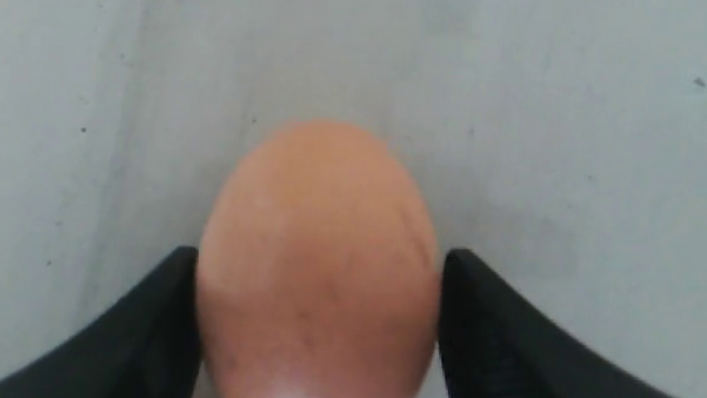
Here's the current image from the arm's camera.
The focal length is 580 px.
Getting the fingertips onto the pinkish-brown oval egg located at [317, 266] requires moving 0.2 cm left, 1.9 cm up and 2.1 cm back.
